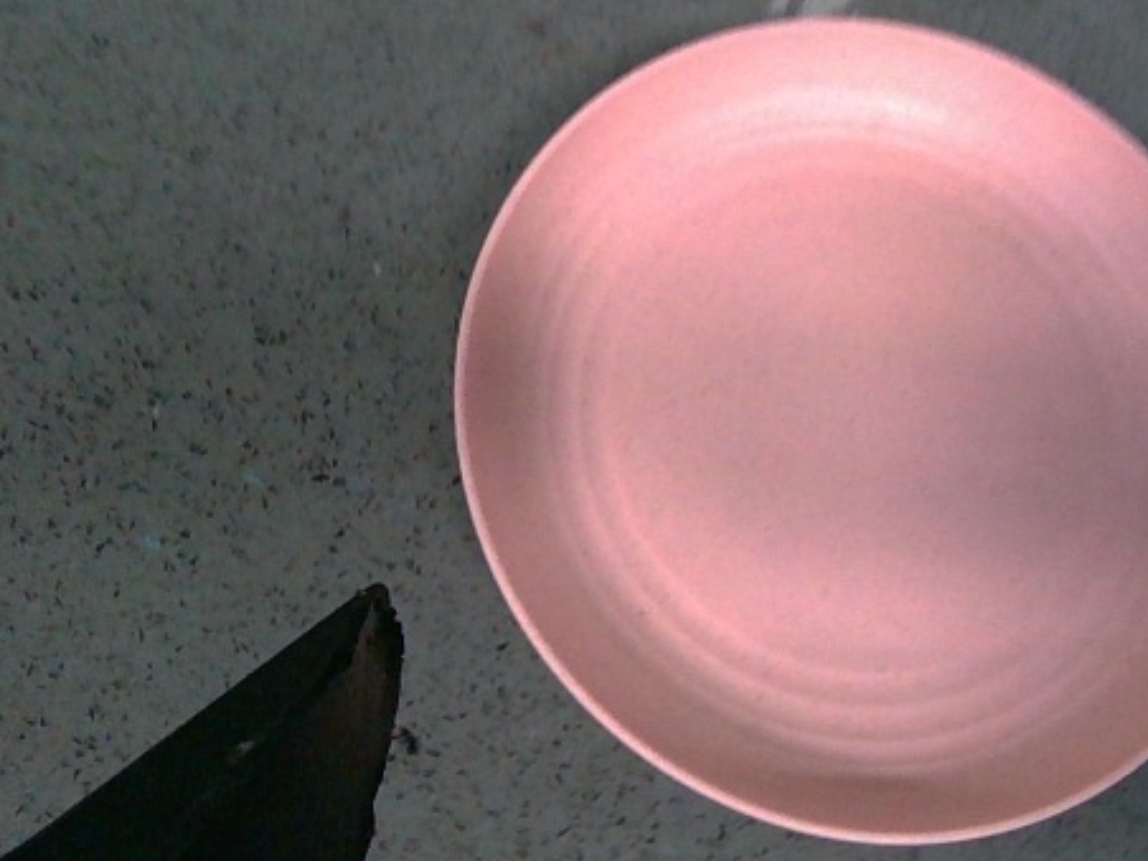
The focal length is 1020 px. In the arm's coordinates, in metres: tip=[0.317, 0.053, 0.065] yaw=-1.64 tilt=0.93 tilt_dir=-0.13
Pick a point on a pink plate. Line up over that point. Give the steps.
Pink plate: at (867, 412)
Spot straight below the gripper: (691, 749)
Error right in the image ≈ 0.049 m
Error up in the image ≈ 0.094 m
Image right, in the arm's axes = (cos(yaw), sin(yaw)) = (cos(-1.64), sin(-1.64)) = (-0.069, -0.998)
Image up, in the arm's axes = (-sin(yaw), cos(yaw)) = (0.998, -0.069)
Move = error right × image right + error up × image up = 0.049 × (-0.069, -0.998) + 0.094 × (0.998, -0.069) = (0.090, -0.055) m
Target = tip + move = (0.317, 0.053) + (0.090, -0.055) = (0.407, -0.002) m
Distance to move = √(0.090² + (-0.055)²) = 0.105 m
Lined up already (within 0.02 m)? 0.105 ≥ 0.02, so no
